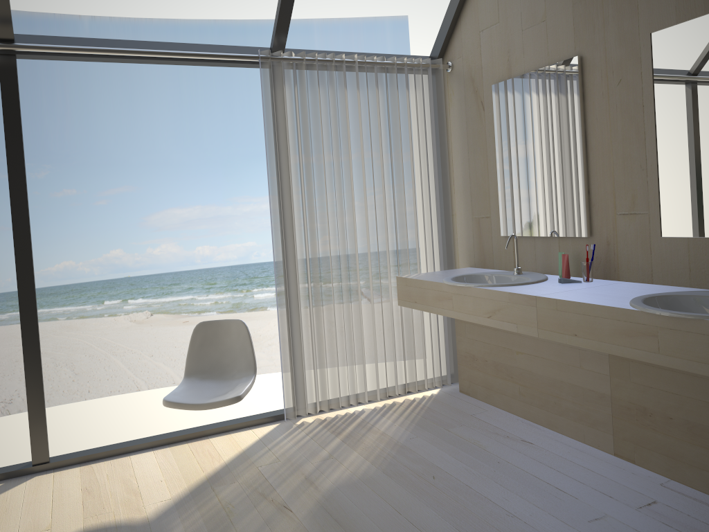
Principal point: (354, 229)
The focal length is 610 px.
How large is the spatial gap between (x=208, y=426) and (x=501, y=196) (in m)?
2.10

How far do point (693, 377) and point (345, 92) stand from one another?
2.29 metres

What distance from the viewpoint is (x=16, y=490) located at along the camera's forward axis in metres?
2.82

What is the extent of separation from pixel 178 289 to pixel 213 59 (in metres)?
10.6

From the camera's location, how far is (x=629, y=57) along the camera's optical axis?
2696mm

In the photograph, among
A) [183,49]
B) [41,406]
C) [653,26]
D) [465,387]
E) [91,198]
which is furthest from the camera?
[91,198]

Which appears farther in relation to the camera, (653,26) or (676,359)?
(653,26)

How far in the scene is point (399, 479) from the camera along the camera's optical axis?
2.67 metres

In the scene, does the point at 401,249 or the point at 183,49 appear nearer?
the point at 183,49

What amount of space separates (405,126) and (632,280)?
1635mm

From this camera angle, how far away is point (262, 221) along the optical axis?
44.7 ft

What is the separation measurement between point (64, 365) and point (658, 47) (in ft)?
41.4

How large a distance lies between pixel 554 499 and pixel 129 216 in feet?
39.0

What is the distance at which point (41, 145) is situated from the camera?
12.2m

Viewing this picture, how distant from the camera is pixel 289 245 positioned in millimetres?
3483

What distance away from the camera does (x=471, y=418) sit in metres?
3.37

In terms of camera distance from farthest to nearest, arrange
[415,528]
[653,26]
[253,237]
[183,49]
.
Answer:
[253,237], [183,49], [653,26], [415,528]

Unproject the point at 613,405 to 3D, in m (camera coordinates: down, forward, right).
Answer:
(0.79, 2.75, 1.16)

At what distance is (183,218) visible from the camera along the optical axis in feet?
43.3

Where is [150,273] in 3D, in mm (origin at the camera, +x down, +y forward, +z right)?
(950, 13016, -4330)

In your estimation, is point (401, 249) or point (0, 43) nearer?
point (0, 43)

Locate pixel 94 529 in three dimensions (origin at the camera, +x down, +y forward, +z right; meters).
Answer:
(1.18, 2.41, -1.02)

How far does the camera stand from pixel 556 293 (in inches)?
102
